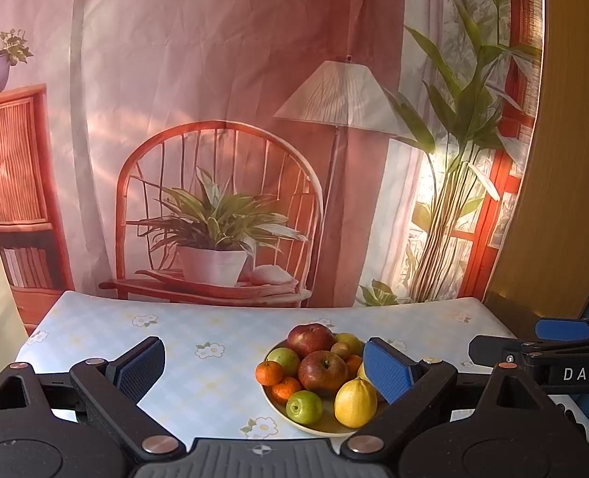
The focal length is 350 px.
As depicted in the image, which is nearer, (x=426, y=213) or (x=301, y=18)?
(x=301, y=18)

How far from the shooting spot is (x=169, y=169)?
603mm

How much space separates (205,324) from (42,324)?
30.9 cm

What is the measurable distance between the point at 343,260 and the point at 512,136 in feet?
1.662

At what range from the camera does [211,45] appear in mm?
518

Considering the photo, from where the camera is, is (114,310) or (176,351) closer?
(176,351)

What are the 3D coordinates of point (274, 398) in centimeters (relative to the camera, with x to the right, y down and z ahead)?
(-2.3, 20.6, 42.0)

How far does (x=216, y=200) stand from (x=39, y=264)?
43.4 cm

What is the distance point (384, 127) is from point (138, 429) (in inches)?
26.03

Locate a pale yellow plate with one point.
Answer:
(316,429)

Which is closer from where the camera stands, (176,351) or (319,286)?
(176,351)

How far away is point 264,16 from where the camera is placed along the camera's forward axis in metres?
0.509

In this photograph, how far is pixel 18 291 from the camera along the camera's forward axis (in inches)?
25.28

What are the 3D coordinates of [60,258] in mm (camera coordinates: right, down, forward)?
(-502, 37, 631)

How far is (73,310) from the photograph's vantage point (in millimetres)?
543

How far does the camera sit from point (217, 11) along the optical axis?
0.493 metres

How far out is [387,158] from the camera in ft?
2.183

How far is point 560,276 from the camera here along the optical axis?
2.394ft
